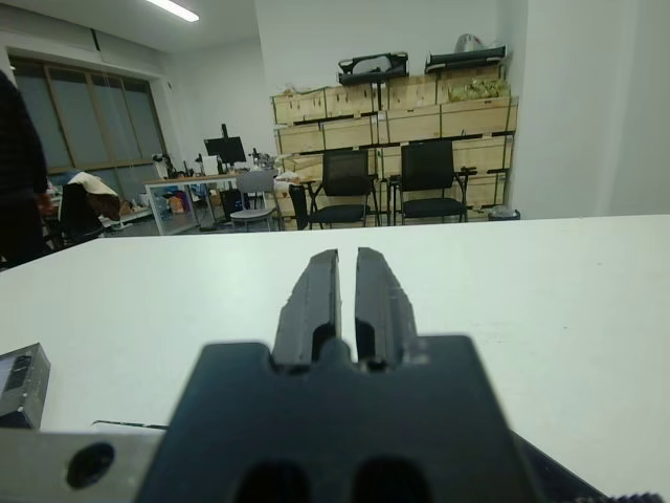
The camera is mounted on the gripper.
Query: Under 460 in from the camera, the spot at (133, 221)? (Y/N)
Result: Y
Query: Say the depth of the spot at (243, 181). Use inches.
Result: Approximately 130.6 in
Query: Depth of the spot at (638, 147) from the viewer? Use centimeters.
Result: Approximately 175.7 cm
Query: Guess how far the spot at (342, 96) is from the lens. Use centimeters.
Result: Approximately 326.2 cm
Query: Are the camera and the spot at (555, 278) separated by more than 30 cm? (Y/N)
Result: Y
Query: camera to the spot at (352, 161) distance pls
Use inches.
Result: Approximately 118.6 in
